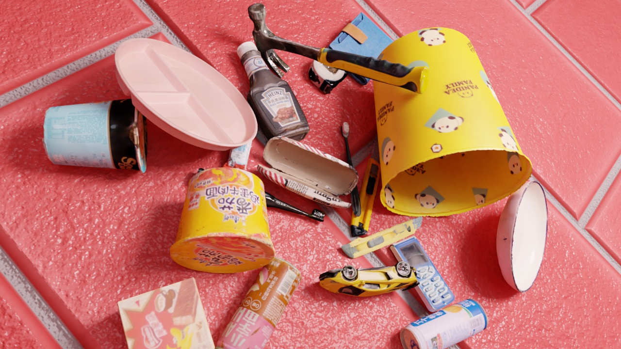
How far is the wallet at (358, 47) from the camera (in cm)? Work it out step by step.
Edges: (388, 36), (351, 77)
True size parallel to the image plane: about 11.0 cm
Size in pixels = sqrt((388 - 351)^2 + (77 - 36)^2) = 55 px
Focal length: about 450 px
Distance = focal length * true size / size in pixels = 450 * 11.0 / 55 = 90.0 cm
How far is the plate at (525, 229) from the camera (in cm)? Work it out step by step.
Edges: (530, 180), (516, 290)
True size parallel to the image plane: about 19.3 cm
Size in pixels = sqrt((530 - 516)^2 + (290 - 180)^2) = 111 px
Distance = focal length * true size / size in pixels = 450 * 19.3 / 111 = 78.2 cm
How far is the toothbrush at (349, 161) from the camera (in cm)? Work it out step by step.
Edges: (344, 122), (357, 216)
True size parallel to the image plane: about 16.5 cm
Size in pixels = sqrt((357 - 344)^2 + (216 - 122)^2) = 95 px
Distance = focal length * true size / size in pixels = 450 * 16.5 / 95 = 78.2 cm
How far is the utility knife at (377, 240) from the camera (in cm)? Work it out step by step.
Edges: (344, 252), (421, 223)
True size parallel to the image plane: about 13.9 cm
Size in pixels = sqrt((421 - 344)^2 + (252 - 223)^2) = 82 px
Distance = focal length * true size / size in pixels = 450 * 13.9 / 82 = 76.3 cm
